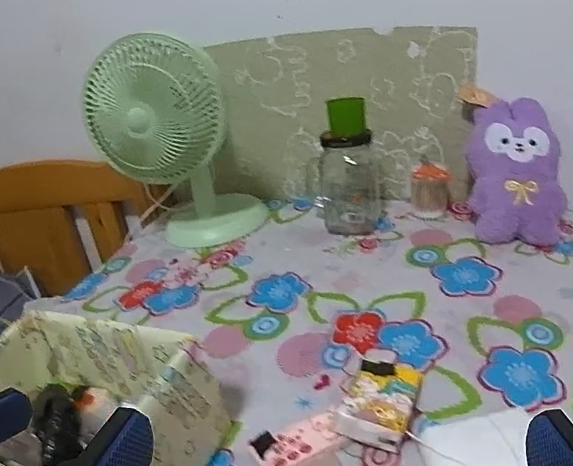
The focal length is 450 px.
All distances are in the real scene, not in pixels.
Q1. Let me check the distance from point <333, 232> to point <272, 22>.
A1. 35.4 cm

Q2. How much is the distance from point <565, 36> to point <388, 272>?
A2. 44.6 cm

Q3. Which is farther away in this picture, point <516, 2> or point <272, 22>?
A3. point <272, 22>

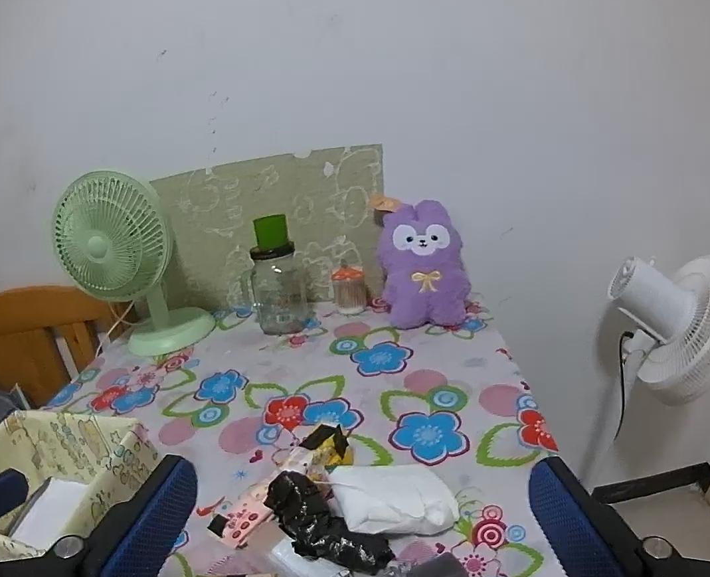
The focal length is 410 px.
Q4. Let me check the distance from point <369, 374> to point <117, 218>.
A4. 42.1 cm

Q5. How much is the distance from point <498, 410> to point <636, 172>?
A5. 59.4 cm

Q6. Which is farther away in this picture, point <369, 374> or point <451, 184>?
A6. point <451, 184>

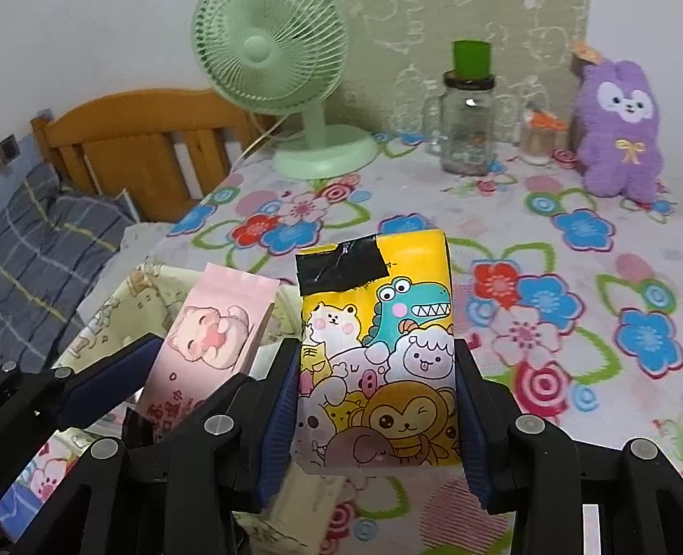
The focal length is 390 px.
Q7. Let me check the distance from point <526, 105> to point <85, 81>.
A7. 107.2 cm

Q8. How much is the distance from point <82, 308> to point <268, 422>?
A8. 64.1 cm

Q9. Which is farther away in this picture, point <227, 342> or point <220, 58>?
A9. point <220, 58>

